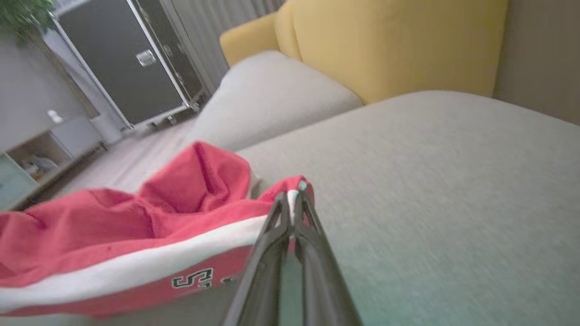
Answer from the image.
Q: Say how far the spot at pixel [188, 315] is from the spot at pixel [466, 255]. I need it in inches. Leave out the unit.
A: 8.0
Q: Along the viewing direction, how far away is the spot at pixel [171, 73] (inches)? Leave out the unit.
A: 87.0
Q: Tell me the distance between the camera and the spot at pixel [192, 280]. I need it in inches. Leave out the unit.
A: 5.3
